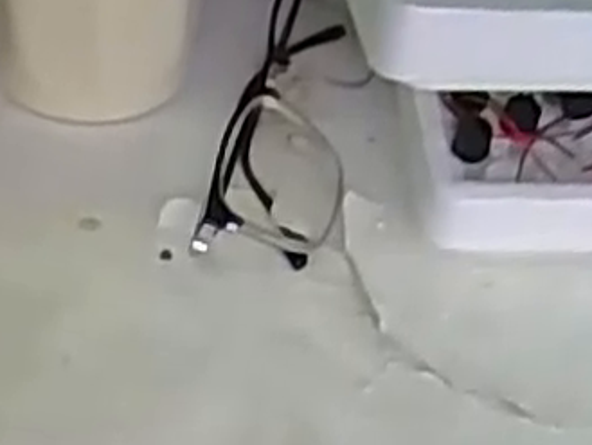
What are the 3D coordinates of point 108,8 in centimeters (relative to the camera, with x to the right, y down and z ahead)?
(-7.4, -8.4, 52.2)

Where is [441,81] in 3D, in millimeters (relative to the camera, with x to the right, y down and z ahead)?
(39, -37, 357)

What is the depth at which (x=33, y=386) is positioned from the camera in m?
0.358

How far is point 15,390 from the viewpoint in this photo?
35.5cm

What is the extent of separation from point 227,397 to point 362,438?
3.9 centimetres

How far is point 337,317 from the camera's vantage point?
1.245 ft

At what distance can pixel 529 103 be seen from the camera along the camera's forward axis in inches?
16.74

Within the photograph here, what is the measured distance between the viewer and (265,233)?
392 millimetres

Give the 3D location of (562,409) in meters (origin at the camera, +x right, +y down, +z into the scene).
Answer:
(0.074, 0.052, 0.366)

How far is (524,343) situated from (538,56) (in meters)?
0.085

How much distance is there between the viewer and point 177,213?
40.7cm

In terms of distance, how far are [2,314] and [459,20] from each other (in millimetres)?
150

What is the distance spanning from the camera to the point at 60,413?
35.2cm

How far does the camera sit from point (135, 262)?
15.54 inches

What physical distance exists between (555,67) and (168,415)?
13.9cm

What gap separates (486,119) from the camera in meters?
0.420
